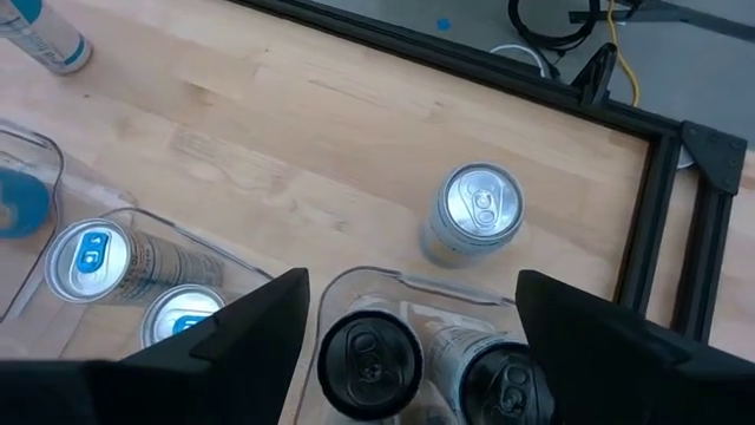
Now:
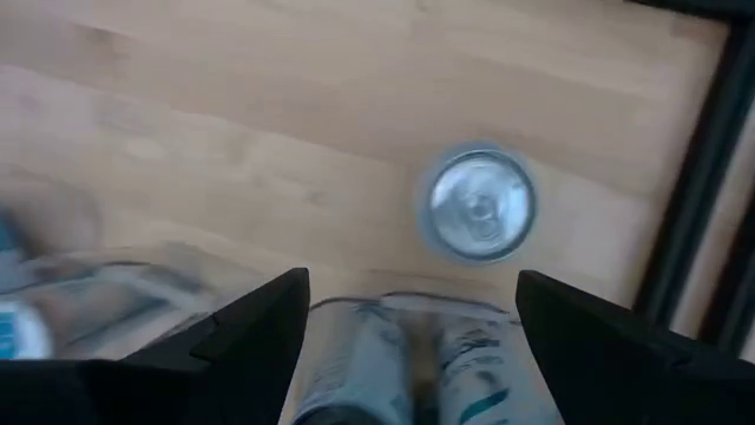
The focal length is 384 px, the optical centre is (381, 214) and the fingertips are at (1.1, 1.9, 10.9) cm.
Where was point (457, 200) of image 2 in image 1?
[464, 194]
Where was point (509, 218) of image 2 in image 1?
[503, 208]
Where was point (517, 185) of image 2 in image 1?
[509, 188]
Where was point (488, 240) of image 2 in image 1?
[488, 224]
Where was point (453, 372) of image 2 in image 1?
[452, 349]
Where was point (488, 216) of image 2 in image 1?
[488, 206]
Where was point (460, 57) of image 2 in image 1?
[462, 139]
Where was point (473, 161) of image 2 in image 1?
[474, 171]
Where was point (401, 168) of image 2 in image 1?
[410, 212]
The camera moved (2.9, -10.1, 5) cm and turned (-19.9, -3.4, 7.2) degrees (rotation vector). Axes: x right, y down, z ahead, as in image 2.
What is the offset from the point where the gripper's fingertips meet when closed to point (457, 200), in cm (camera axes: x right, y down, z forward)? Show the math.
Same point in image 1: (464, 194)
Lens distortion: small
With the camera's turn undone = (464, 194) rotated by (19.9, 3.4, -7.2) degrees = (484, 37)
Parallax in y = 37 − 200 = -163 px
Pixels from centre = 37 − 214 = -177 px
Depth = (focal length × move down − pixels from centre × move ahead) ÷ parallax = (384 × (-10.1) − (-177) × 5) ÷ (-163) = (-3878.4 − (-885)) ÷ (-163) = -2993.4 ÷ (-163) = 18.4 cm
Right of the camera = (x − centre x) × depth ÷ focal length = (457 − 381) × 18.4 ÷ 384 = 3.6 cm
Down from the camera = (y − centre y) × depth ÷ focal length = (200 − 214) × 18.4 ÷ 384 = -0.7 cm
Offset = (right, down, depth) − fingertips = (3.6, -0.7, 18.4) − (1.1, 1.9, 10.9) = (2.5, -2.6, 7.5) cm
Between the fingers? no
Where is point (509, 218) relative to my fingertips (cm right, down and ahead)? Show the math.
Same point in image 1: (503, 208)
Lens distortion: small
With the camera's turn undone = (503, 208) rotated by (19.9, 3.4, -7.2) degrees = (529, 48)
Parallax in y = 48 − 218 = -170 px
Pixels from centre = 48 − 214 = -166 px
Depth = (focal length × move down − pixels from centre × move ahead) ÷ parallax = (384 × (-10.1) − (-166) × 5) ÷ (-170) = (-3878.4 − (-830)) ÷ (-170) = -3048.4 ÷ (-170) = 17.9 cm
Right of the camera = (x − centre x) × depth ÷ focal length = (509 − 381) × 17.9 ÷ 384 = 6.0 cm
Down from the camera = (y − centre y) × depth ÷ focal length = (218 − 214) × 17.9 ÷ 384 = 0.2 cm
Offset = (right, down, depth) − fingertips = (6.0, 0.2, 17.9) − (1.1, 1.9, 10.9) = (4.9, -1.7, 7.0) cm
Between the fingers? no
